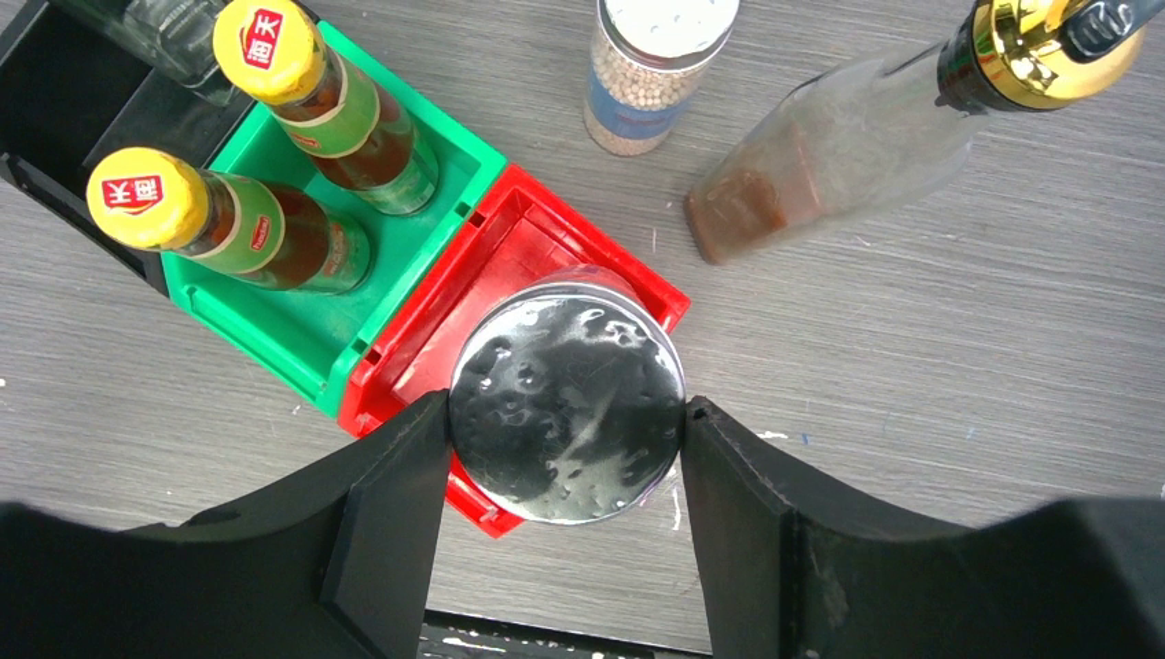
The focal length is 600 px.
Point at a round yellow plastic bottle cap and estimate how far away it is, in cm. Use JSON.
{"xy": [147, 198], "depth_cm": 19.0}
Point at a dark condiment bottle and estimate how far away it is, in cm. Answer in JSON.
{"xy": [249, 227], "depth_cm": 23.2}
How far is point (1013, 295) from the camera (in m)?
0.398
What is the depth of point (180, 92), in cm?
37.3
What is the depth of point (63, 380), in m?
0.378
